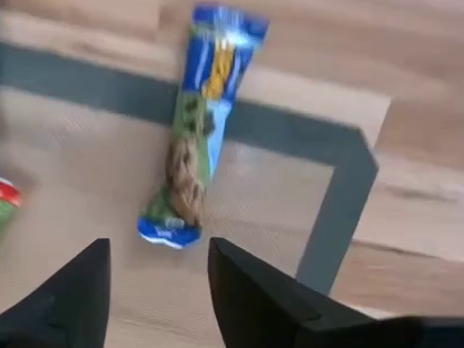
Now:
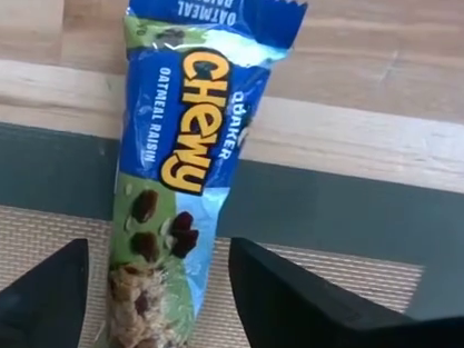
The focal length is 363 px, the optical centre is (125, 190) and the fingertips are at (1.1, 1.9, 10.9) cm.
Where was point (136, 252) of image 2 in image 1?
[186, 128]
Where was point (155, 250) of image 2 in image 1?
[195, 128]
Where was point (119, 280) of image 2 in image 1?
[178, 145]
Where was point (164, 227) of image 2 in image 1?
[200, 118]
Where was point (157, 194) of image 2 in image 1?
[198, 100]
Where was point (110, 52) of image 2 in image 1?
[179, 38]
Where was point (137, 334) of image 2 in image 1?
[181, 174]
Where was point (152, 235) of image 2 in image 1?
[195, 120]
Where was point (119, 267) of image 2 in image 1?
[177, 137]
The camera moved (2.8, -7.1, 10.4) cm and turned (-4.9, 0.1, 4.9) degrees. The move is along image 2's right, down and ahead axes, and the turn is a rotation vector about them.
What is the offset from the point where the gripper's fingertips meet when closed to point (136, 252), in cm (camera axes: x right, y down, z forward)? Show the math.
In image 1: (186, 128)
Lens distortion: small
Without the rotation = (186, 128) rotated by (4.9, -0.1, -4.9) degrees = (180, 90)
Disparity in y = 90 − 252 = -162 px
Pixels from centre = 90 − 190 = -100 px
Depth = (focal length × move down − pixels from centre × move ahead) ÷ disparity = (363 × (-7.1) − (-100) × 10.4) ÷ (-162) = (-2577.3 − (-1040)) ÷ (-162) = -1537.3 ÷ (-162) = 9.5 cm
Right of the camera = (x − centre x) × depth ÷ focal length = (136 − 125) × 9.5 ÷ 363 = 0.3 cm
Down from the camera = (y − centre y) × depth ÷ focal length = (252 − 190) × 9.5 ÷ 363 = 1.6 cm
From the fingertips = (right, down, depth) − fingertips = (0.3, 1.6, 9.5) − (1.1, 1.9, 10.9) = (-0.8, -0.3, -1.4) cm
Between the fingers? yes
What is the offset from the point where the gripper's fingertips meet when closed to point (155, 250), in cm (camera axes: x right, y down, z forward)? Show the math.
In image 1: (195, 128)
Lens distortion: small
Without the rotation = (195, 128) rotated by (4.9, -0.1, -4.9) degrees = (189, 90)
Disparity in y = 90 − 250 = -160 px
Pixels from centre = 90 − 190 = -100 px
Depth = (focal length × move down − pixels from centre × move ahead) ÷ disparity = (363 × (-7.1) − (-100) × 10.4) ÷ (-160) = (-2577.3 − (-1040)) ÷ (-160) = -1537.3 ÷ (-160) = 9.6 cm
Right of the camera = (x − centre x) × depth ÷ focal length = (155 − 125) × 9.6 ÷ 363 = 0.8 cm
Down from the camera = (y − centre y) × depth ÷ focal length = (250 − 190) × 9.6 ÷ 363 = 1.6 cm
From the fingertips = (right, down, depth) − fingertips = (0.8, 1.6, 9.6) − (1.1, 1.9, 10.9) = (-0.3, -0.3, -1.3) cm
Between the fingers? yes
